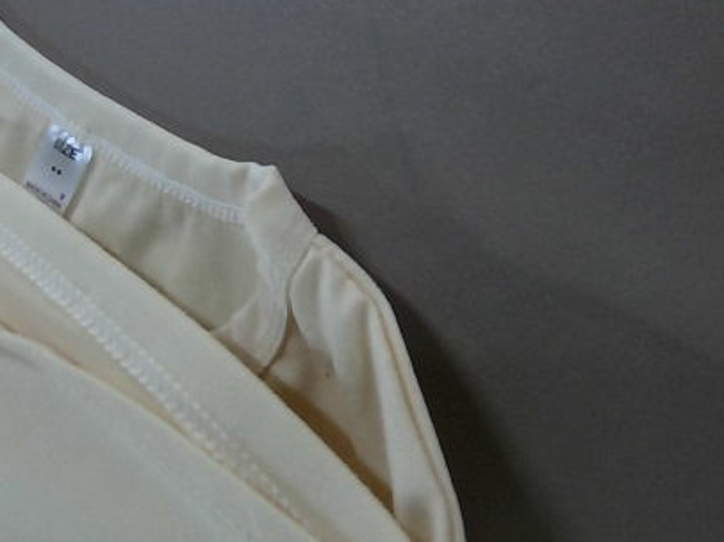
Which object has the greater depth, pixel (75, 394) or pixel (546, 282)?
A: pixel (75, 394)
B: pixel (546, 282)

A

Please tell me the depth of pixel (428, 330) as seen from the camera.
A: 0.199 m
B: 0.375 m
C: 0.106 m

A

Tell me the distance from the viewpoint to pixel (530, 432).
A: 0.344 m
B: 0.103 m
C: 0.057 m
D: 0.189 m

D

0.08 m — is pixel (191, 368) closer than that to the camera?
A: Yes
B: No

B

